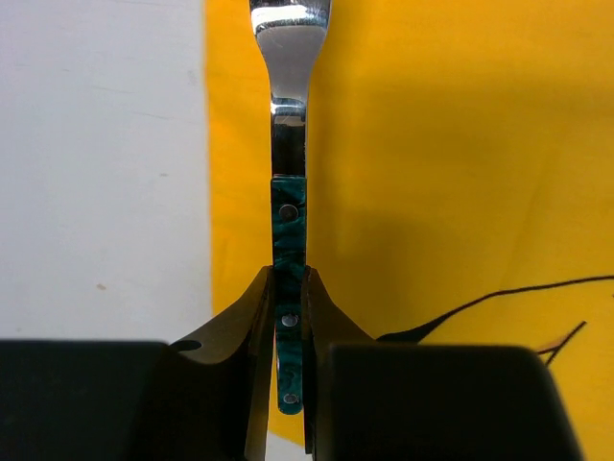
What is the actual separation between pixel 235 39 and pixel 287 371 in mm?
135

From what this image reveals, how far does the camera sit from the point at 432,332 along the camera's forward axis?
0.548 ft

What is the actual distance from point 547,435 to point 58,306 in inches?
12.36

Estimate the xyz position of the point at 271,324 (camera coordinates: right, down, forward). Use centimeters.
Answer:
(-0.9, 2.2, 9.6)

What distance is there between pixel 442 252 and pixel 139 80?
0.16 meters

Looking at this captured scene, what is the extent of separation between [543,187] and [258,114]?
0.12 meters

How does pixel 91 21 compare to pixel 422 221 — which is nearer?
pixel 422 221

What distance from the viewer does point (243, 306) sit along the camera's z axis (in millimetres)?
101

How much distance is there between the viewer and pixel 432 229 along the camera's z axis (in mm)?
151

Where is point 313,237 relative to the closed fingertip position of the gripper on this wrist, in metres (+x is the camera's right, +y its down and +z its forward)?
(0.009, -0.016, 0.022)

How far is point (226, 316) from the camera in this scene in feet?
0.31

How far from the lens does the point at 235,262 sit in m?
0.19

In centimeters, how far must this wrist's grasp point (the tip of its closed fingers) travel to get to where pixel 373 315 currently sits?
4.9

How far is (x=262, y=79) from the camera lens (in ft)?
0.51

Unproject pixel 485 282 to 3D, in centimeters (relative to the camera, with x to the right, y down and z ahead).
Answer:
(7.2, 1.9, 15.1)

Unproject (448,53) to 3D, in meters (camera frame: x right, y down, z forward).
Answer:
(0.049, -0.063, 0.129)

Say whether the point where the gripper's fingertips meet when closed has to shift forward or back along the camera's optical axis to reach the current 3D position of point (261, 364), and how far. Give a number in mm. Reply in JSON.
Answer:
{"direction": "back", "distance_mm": 69}

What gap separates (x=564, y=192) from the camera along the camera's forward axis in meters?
0.13

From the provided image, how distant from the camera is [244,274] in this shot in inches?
7.66

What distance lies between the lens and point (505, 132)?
13.1cm

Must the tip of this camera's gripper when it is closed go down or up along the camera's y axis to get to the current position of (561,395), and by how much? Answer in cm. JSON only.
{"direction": "down", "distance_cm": 5.0}

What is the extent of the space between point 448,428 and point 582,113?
5.22 inches

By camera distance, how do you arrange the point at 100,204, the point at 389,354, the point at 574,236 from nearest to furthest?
the point at 389,354 → the point at 574,236 → the point at 100,204

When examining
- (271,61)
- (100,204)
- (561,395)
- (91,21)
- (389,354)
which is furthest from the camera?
(100,204)

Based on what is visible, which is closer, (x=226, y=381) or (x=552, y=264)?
(x=226, y=381)

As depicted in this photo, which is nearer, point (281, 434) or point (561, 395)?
point (561, 395)

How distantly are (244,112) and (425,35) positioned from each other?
7.8 centimetres
